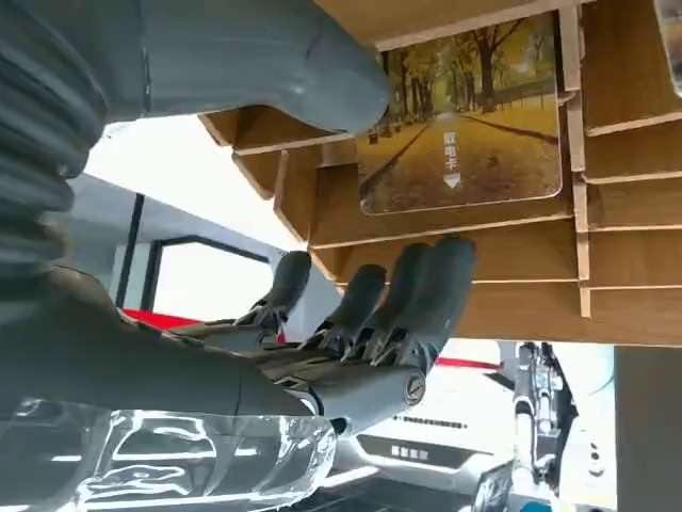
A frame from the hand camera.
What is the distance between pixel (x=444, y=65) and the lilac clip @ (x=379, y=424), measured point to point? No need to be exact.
not visible
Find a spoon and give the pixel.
not in view
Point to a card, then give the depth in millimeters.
(x=459, y=117), 122 mm
